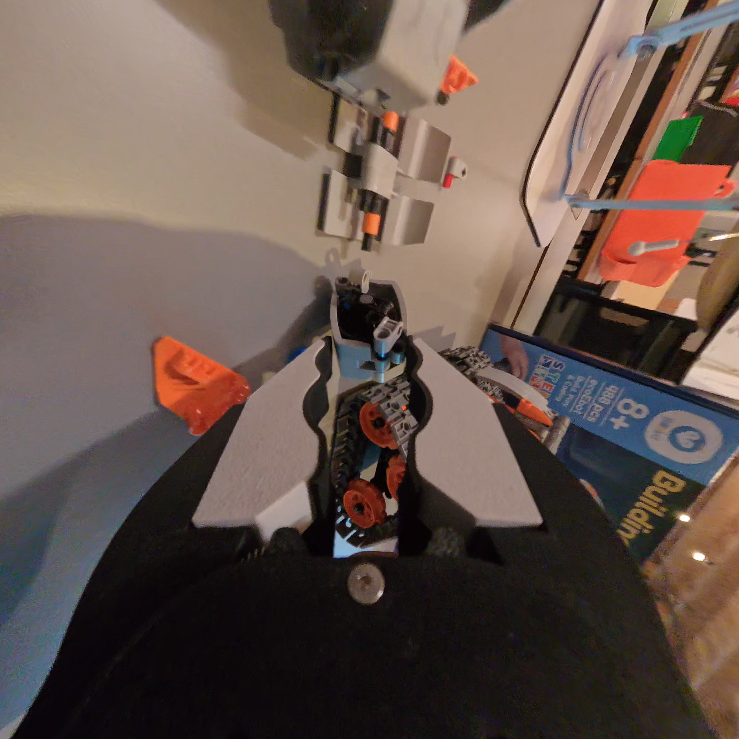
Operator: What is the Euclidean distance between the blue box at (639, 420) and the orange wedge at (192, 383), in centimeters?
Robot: The blue box at (639, 420) and the orange wedge at (192, 383) sit about 35.4 cm from each other.
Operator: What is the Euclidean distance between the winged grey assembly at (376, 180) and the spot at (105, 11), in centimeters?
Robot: The winged grey assembly at (376, 180) and the spot at (105, 11) sit about 8.4 cm from each other.
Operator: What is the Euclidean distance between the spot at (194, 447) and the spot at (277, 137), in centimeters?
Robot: The spot at (194, 447) and the spot at (277, 137) sit about 10.4 cm from each other.
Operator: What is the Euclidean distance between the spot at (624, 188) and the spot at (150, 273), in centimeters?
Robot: The spot at (624, 188) and the spot at (150, 273) sit about 180.0 cm from each other.
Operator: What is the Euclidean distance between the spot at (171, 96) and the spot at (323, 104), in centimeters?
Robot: The spot at (171, 96) and the spot at (323, 104) sit about 5.3 cm from each other.
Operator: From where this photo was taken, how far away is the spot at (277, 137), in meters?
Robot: The camera sees the spot at (277, 137) at a depth of 0.107 m.
